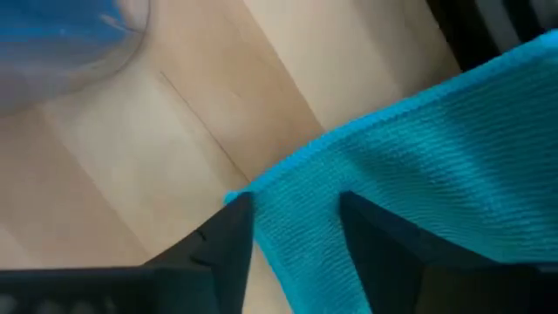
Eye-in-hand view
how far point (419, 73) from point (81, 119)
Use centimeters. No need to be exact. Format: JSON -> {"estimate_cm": 13}
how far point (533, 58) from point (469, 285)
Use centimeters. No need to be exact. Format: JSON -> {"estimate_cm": 8}
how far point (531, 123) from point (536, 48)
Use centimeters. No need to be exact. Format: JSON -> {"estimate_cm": 2}
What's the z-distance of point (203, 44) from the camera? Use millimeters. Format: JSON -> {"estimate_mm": 108}
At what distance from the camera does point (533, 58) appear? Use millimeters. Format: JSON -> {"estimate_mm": 85}
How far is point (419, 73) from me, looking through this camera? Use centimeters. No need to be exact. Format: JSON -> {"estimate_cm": 11}
